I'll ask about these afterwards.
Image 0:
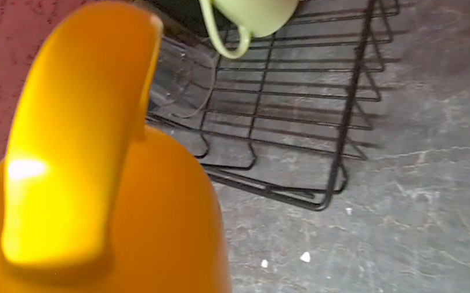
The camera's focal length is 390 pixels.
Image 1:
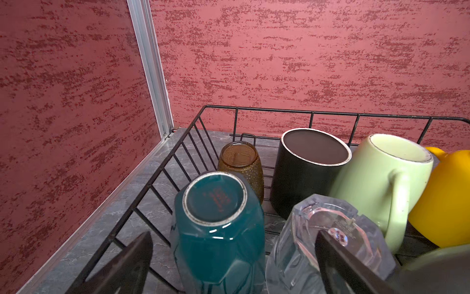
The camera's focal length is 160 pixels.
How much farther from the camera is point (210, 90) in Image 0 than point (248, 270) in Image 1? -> 0.381 m
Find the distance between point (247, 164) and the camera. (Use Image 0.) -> About 0.456 m
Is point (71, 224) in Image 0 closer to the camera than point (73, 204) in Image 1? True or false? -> True
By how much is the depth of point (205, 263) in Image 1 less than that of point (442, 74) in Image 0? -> 0.237 m
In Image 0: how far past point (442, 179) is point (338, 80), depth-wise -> About 0.082 m
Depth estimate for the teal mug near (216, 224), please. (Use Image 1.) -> About 0.102 m
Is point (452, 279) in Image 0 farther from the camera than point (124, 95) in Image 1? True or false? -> False
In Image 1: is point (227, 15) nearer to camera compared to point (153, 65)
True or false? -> True
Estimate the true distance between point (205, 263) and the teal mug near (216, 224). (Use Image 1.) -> About 0.023 m
